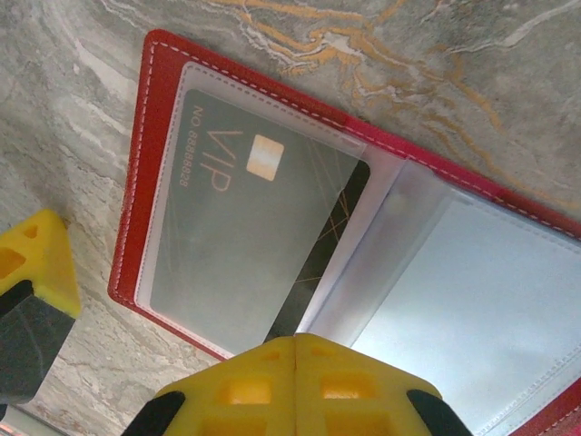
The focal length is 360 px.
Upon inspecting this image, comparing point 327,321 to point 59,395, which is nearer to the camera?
point 327,321

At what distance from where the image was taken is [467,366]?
11.1 cm

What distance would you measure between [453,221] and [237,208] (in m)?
0.064

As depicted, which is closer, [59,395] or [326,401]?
[326,401]

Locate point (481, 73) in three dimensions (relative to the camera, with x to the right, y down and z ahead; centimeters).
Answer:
(4.4, -3.4, 8.1)

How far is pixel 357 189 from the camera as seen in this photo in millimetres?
99

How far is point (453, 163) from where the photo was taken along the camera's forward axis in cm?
9.0

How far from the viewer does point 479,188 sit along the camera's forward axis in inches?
3.56

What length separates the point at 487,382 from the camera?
0.111 m

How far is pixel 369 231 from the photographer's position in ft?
0.338

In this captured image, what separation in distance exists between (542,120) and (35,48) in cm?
14.8

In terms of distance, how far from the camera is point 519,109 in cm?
8.2

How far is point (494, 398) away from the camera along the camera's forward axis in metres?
0.112

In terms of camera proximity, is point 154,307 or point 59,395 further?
point 59,395

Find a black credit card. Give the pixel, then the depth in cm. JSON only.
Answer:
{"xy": [340, 213], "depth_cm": 10.4}

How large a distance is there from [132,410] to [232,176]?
0.153 metres

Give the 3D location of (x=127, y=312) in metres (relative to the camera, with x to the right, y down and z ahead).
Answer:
(-0.072, 0.041, 0.154)
